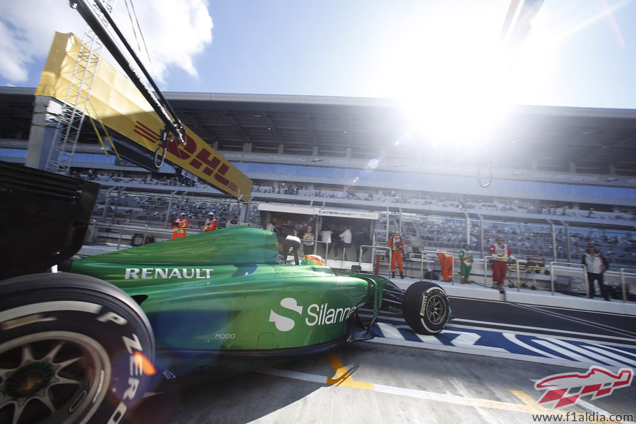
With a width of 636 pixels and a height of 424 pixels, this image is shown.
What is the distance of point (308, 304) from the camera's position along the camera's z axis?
1.94 metres

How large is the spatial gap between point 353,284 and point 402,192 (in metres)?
24.9

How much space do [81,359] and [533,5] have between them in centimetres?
345

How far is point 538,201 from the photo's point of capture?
25422 millimetres

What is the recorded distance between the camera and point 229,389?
63.8 inches

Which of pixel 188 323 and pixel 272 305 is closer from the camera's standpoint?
pixel 188 323

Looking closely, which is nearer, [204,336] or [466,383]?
[204,336]

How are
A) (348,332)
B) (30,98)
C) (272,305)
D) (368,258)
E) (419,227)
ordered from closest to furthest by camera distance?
(272,305), (348,332), (368,258), (419,227), (30,98)

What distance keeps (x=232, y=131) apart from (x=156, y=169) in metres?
21.2

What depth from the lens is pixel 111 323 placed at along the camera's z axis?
937 millimetres

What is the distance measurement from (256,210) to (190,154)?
5.95 metres

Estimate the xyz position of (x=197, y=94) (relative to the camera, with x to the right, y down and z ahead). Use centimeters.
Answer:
(-957, -933, 1980)

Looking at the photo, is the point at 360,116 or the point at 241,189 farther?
the point at 360,116

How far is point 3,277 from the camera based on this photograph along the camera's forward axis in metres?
0.95

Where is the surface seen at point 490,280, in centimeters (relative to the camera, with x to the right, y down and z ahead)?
(668, 267, 963)

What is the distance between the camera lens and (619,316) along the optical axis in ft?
20.2

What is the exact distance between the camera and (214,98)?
64.2 feet

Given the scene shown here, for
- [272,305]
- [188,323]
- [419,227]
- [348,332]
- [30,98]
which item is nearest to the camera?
[188,323]

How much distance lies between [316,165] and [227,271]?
25498mm

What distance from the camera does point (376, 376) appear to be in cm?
194

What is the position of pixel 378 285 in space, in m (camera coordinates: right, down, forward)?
(0.71, 0.87, 2.96)

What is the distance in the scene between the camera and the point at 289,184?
89.4 feet

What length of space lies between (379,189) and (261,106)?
1412cm
